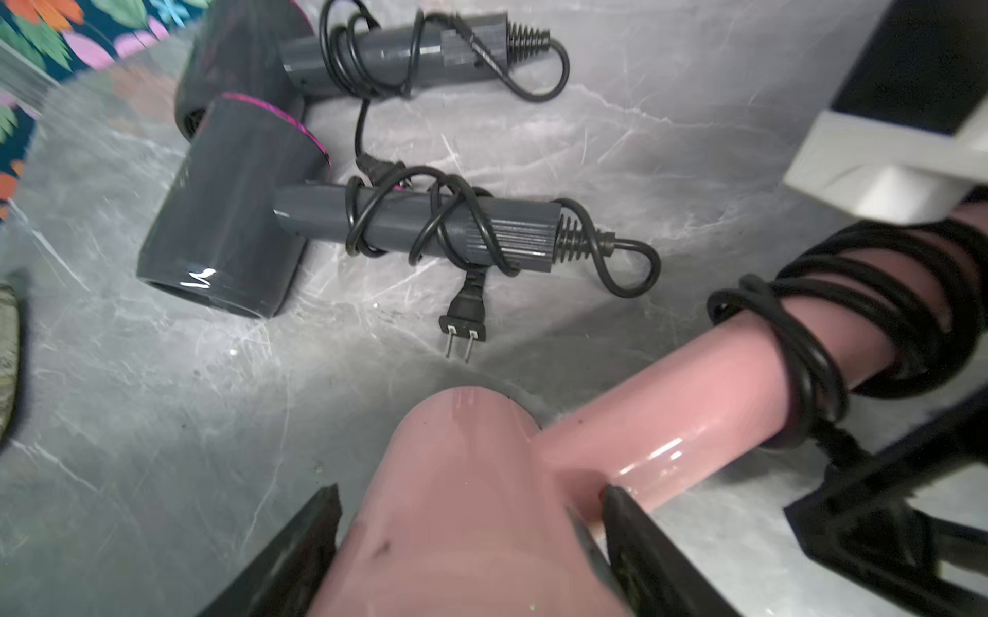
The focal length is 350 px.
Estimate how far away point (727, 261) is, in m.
0.180
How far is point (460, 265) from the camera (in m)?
0.187
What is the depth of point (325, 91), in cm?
26.7
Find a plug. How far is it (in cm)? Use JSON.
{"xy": [461, 322], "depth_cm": 18.6}
